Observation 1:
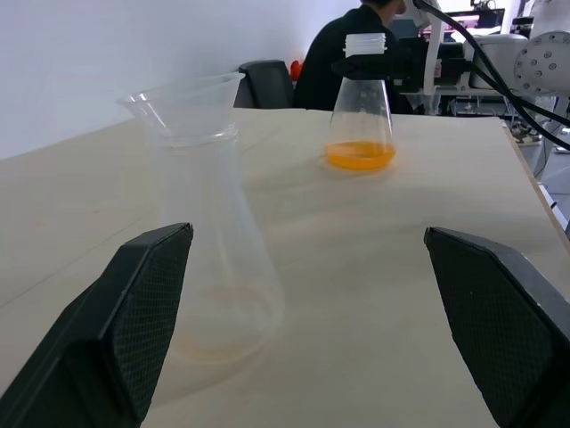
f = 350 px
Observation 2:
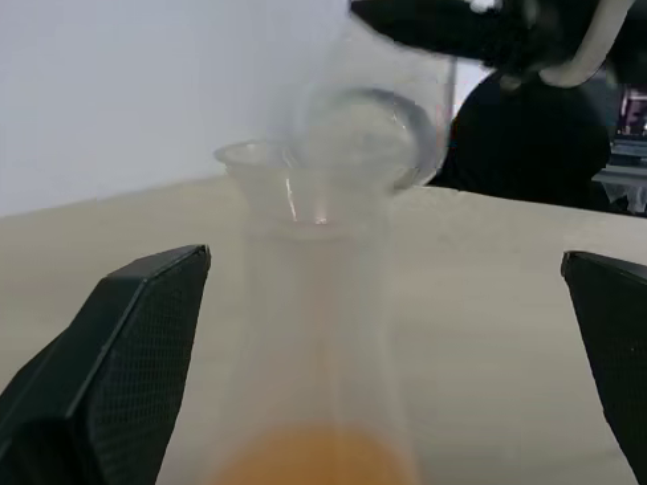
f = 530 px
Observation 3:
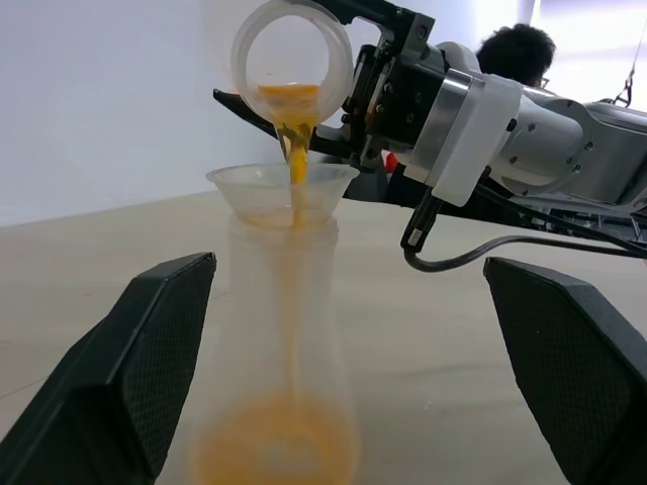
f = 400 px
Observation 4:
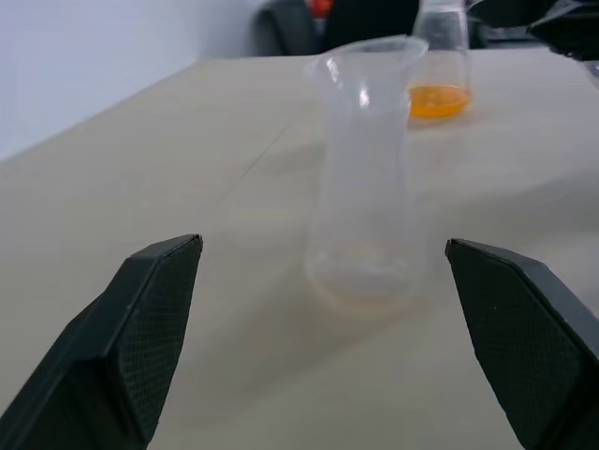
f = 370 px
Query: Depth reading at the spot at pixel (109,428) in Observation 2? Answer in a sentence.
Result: Its depth is about 6.4 cm.
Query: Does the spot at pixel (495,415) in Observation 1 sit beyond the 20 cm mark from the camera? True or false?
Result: false
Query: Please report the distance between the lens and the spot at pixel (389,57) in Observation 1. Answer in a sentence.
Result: It's about 35.4 cm away.
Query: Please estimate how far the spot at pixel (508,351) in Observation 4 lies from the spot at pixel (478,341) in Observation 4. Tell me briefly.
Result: 1.2 cm
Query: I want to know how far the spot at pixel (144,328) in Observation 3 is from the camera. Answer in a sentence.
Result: The camera is 6.3 cm from the spot at pixel (144,328) in Observation 3.
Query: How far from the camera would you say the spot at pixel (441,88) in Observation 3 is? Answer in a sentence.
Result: The spot at pixel (441,88) in Observation 3 sits about 16.5 cm away.
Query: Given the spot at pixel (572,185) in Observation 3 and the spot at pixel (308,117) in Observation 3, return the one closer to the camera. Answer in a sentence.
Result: The spot at pixel (308,117) in Observation 3 is closer to the camera.
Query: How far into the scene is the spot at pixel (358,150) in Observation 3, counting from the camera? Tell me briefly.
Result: Around 21.0 cm.
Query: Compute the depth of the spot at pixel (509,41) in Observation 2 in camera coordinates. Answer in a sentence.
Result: The depth is 23.5 cm.
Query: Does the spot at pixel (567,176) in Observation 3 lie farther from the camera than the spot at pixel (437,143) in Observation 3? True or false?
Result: true
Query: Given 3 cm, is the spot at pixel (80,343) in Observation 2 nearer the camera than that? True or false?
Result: false
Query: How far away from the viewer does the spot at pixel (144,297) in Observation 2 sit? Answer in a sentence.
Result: It's about 7.3 cm away.
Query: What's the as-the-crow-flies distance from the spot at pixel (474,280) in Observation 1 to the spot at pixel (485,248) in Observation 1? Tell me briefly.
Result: Somewhere around 0.8 cm.
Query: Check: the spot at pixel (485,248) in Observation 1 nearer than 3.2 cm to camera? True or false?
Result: false
